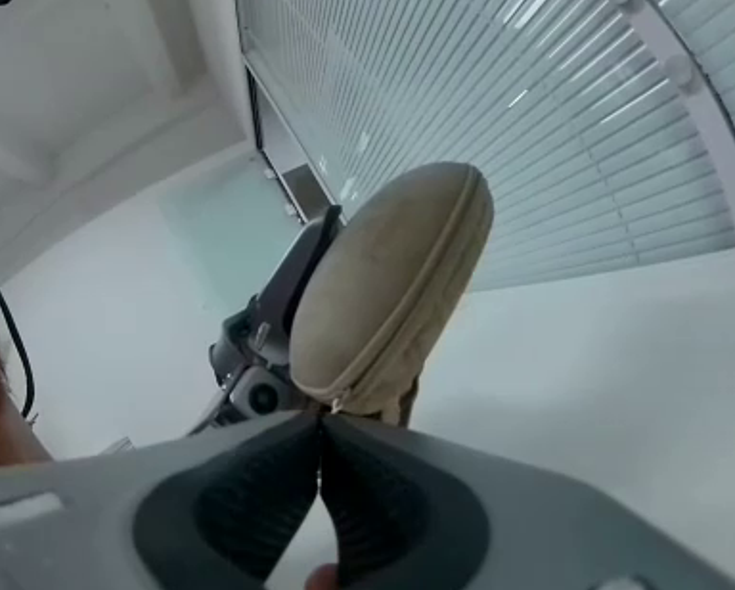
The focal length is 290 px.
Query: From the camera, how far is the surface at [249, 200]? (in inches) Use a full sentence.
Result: Seen from the camera, the surface at [249, 200] lies at a depth of 81.6 inches.
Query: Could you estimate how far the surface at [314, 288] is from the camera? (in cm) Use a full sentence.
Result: From the lens, the surface at [314, 288] is about 14.2 centimetres away.
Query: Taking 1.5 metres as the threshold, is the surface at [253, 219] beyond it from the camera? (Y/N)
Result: Y
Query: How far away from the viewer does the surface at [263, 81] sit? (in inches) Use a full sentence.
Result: In this image, the depth of the surface at [263, 81] is roughly 45.2 inches.
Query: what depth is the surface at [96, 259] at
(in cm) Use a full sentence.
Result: Measured from the camera, the surface at [96, 259] is 174.3 centimetres away.
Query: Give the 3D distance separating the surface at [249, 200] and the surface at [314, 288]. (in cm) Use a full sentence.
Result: The estimated distance from the surface at [314, 288] to the surface at [249, 200] is 225.4 centimetres.
